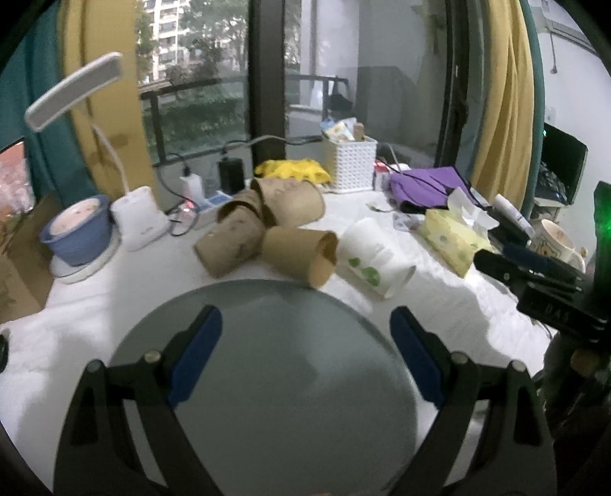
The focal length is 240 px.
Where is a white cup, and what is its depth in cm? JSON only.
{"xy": [372, 262], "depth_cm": 26.5}
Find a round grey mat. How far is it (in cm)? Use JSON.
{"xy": [267, 366], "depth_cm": 20.9}
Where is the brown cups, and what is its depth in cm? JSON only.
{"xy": [298, 253], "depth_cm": 26.6}
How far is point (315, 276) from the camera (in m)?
0.291
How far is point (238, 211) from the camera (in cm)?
31.7
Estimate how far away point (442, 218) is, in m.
0.339
